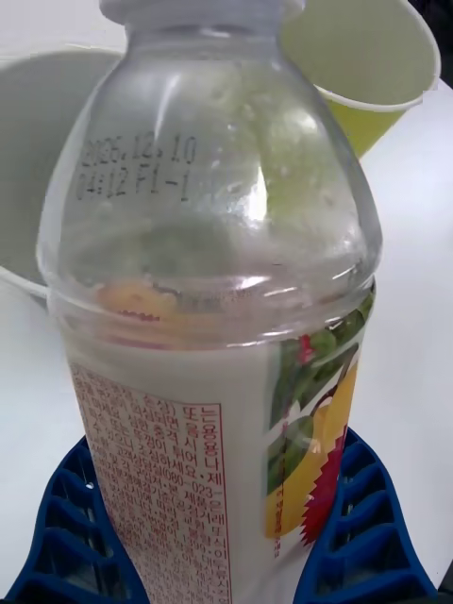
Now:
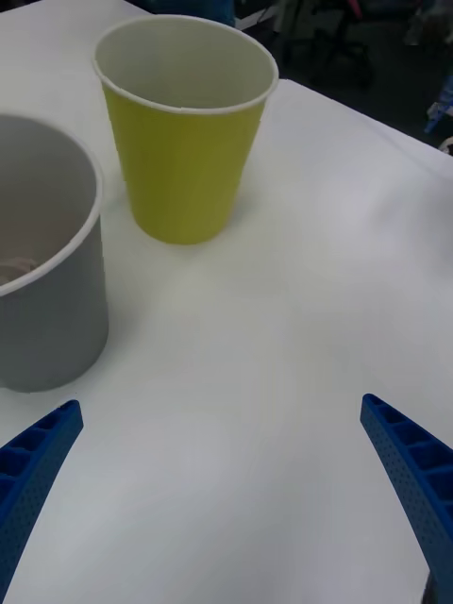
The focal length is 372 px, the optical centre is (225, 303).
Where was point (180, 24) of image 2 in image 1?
out of view
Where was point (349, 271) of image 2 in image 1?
[427, 295]
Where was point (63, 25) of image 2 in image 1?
out of view
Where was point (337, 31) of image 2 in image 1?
out of view
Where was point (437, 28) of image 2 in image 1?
out of view
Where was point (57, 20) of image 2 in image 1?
out of view
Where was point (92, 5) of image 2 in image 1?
out of view
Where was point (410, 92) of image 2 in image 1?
out of view
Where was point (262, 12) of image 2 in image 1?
out of view
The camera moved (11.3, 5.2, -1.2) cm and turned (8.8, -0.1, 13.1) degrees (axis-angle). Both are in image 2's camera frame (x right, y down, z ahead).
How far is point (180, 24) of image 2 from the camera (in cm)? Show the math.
Same point in image 1: out of view, so can't triangulate
Depth by eye ≈ 47.2 cm
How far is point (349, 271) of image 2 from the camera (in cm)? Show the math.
Same point in image 1: (427, 295)
Lens distortion: small
With the camera's turn undone = (427, 295) rotated by (-8.8, 0.1, -13.1) degrees = (427, 306)
Parallax in x = 427 − 349 = 78 px
Pixels from centre = 427 − 225 = 202 px
Depth = (focal length × move right − pixels from centre × move ahead) ÷ parallax = (372 × 11.3 − 202 × (-1.2)) ÷ 78 = (4203.6 − (-242.4)) ÷ 78 = 4446 ÷ 78 = 57.0 cm
